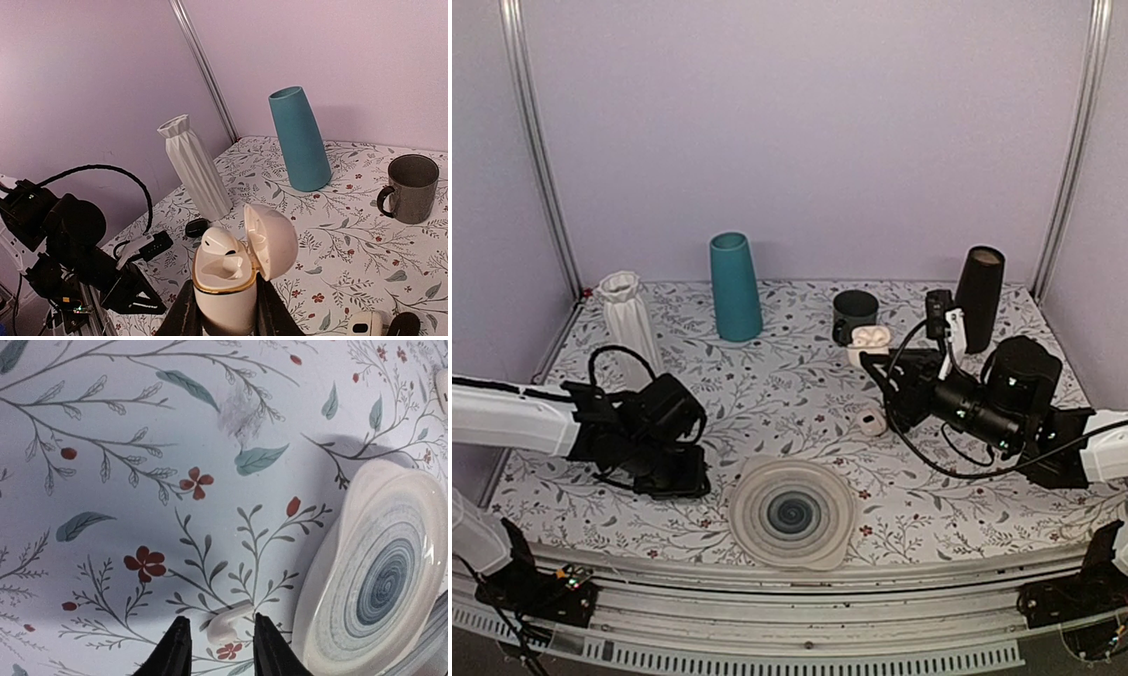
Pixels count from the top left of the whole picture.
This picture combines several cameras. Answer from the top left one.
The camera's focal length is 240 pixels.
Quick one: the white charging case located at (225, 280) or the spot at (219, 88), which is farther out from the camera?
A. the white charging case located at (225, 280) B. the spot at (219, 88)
B. the spot at (219, 88)
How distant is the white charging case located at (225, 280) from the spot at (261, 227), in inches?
0.9 in
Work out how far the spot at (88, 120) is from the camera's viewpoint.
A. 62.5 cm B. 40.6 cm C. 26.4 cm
A. 62.5 cm
